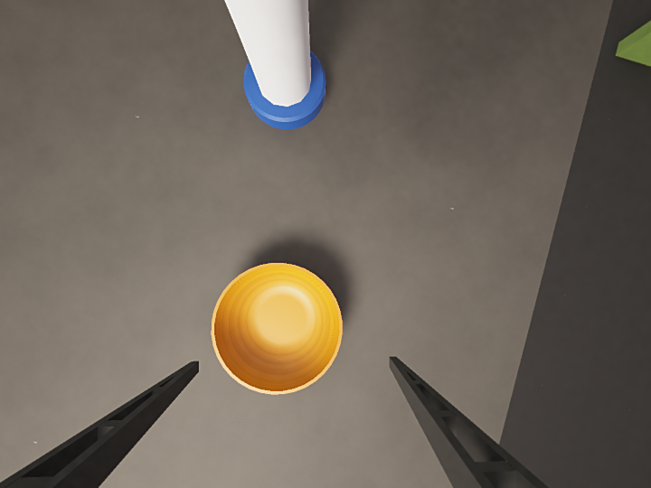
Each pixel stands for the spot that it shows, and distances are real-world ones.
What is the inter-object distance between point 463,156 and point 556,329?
1121mm

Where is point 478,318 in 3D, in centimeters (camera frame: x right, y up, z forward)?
(17.8, -8.7, 29.0)

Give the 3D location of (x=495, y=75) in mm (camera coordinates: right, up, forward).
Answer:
(202, 201, 298)

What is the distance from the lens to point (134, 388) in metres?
0.278

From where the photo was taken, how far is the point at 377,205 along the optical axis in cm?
29.0

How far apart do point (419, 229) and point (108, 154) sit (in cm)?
36.6

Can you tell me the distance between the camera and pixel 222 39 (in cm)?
29.0

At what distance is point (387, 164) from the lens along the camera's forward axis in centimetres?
29.2

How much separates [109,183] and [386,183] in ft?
1.034

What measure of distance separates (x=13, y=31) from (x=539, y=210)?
2.101 ft

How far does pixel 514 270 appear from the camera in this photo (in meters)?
0.293

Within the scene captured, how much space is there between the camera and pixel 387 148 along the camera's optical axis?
0.292 meters

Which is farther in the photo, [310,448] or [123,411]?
[310,448]

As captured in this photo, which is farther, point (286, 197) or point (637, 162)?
point (637, 162)

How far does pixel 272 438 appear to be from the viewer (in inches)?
11.06

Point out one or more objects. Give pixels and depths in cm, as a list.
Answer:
- bowl (277,328): 28.0 cm

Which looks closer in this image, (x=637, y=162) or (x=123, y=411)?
(x=123, y=411)

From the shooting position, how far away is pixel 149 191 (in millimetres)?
284
